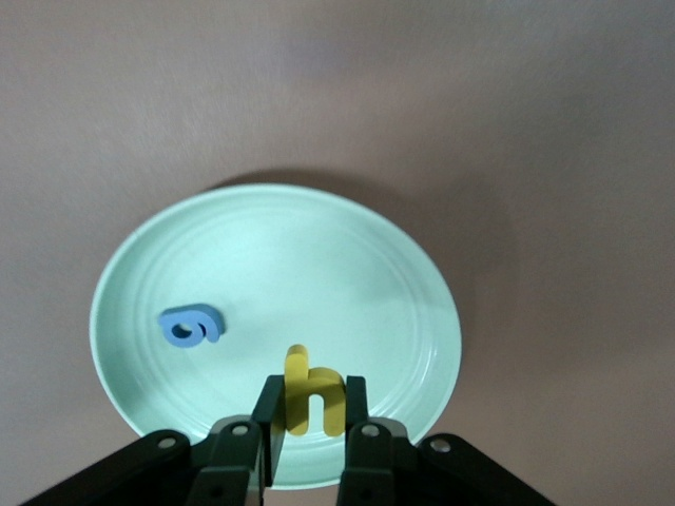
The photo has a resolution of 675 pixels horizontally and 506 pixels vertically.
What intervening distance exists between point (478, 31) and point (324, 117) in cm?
8.0

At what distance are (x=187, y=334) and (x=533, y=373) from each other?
0.711ft

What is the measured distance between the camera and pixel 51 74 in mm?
189

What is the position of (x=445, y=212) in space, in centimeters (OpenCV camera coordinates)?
(5.6, -2.4, 21.8)

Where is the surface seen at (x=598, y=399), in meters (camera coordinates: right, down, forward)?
(0.173, 0.095, 0.271)

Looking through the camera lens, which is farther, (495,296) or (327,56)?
(495,296)

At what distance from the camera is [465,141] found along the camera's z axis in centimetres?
20.4

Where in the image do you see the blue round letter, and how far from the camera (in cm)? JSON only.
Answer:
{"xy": [191, 326], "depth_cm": 23.1}

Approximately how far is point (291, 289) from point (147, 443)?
0.13 meters

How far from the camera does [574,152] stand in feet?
0.68

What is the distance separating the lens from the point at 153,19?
7.12 inches

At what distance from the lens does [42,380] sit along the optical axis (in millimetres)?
258

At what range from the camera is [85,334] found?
0.24 metres

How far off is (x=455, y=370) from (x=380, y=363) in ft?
0.15

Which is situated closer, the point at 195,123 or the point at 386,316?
the point at 195,123

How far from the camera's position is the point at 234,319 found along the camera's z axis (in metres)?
0.24

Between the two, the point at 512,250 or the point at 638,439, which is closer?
the point at 512,250

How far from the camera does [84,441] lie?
28.0cm
